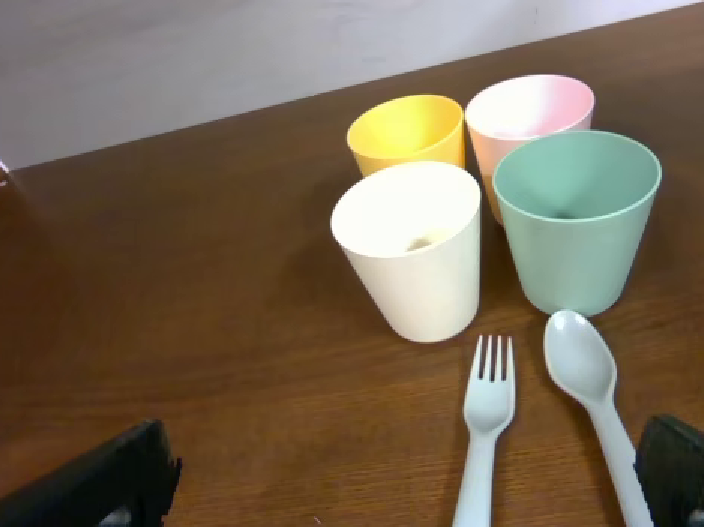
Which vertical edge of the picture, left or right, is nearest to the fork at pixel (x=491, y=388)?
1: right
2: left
1
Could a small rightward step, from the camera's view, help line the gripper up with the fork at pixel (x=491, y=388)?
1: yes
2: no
1
